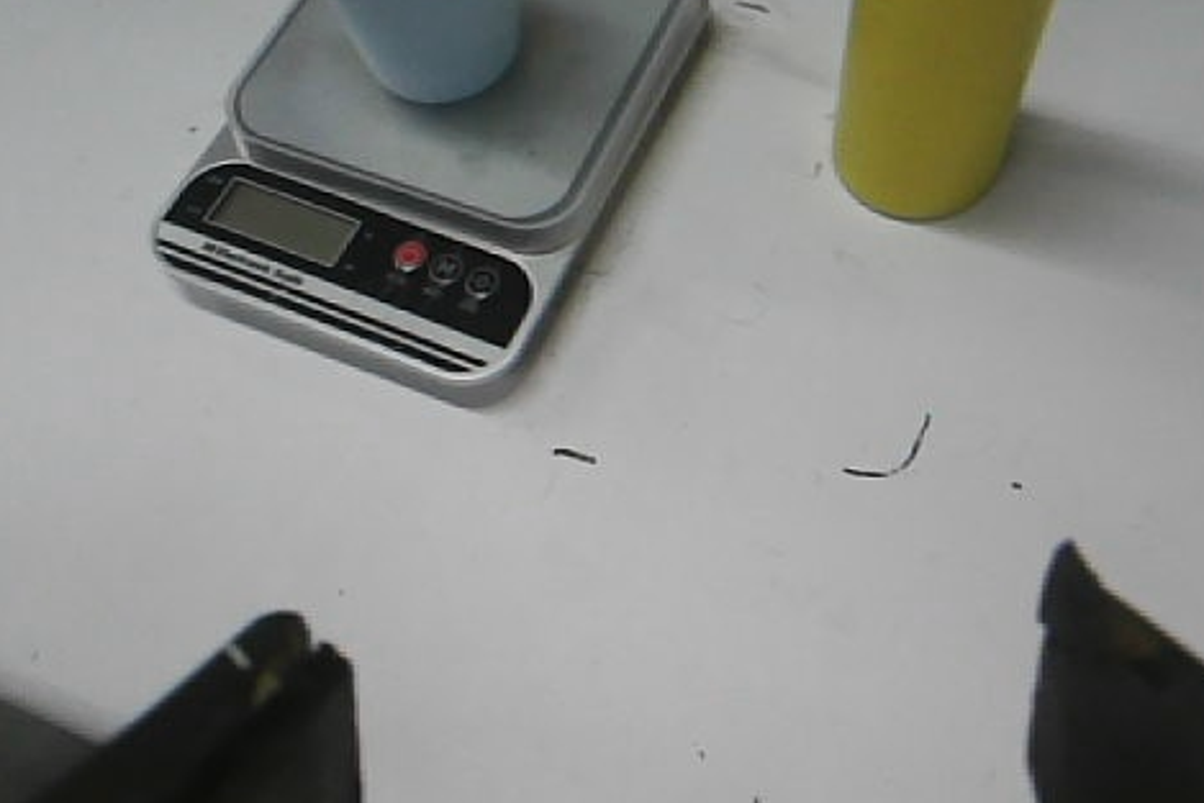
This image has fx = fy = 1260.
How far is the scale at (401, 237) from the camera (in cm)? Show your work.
Real size ≈ 14.6 cm
Edges: (273, 34), (605, 213)
Size in pixels = sqrt((605 - 273)^2 + (213 - 34)^2) = 377 px
Distance = focal length * real size / size in pixels = 1260 * 14.6 / 377 = 48.8 cm
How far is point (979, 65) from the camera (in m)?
0.398
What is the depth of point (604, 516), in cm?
42.1
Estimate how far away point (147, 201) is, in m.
0.491
